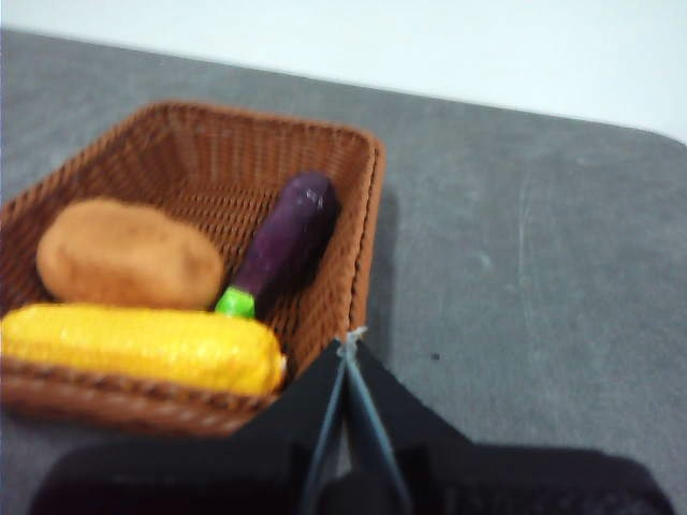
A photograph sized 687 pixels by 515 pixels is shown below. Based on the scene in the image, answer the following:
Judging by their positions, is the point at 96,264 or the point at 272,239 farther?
the point at 272,239

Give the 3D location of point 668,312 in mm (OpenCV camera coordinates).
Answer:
(231, 42, 355)

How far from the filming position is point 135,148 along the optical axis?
0.35 m

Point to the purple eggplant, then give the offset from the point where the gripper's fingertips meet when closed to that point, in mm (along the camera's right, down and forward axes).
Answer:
(281, 241), offset (-42, -34, 157)

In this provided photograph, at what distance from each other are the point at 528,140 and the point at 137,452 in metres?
0.63

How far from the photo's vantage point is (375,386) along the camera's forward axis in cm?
9.9

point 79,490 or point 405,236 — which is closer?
point 79,490

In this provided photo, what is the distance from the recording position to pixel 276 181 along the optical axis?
0.41m

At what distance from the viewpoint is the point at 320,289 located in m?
0.28

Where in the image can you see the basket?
(354, 193)

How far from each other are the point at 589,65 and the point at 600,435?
1.836 feet

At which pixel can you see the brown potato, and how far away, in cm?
(127, 252), 22.8 cm

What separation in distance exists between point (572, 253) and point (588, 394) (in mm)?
154

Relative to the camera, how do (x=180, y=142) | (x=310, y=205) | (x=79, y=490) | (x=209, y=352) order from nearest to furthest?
(x=79, y=490) < (x=209, y=352) < (x=310, y=205) < (x=180, y=142)

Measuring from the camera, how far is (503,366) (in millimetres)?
293

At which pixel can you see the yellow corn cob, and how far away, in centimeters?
[140, 346], 20.8 centimeters

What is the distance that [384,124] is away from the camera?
1.941 ft

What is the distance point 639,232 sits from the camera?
0.45 metres

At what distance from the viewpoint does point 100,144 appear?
0.32 metres

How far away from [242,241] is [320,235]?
0.199 ft

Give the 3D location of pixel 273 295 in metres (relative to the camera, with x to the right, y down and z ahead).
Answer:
(-0.045, 0.023, 0.275)
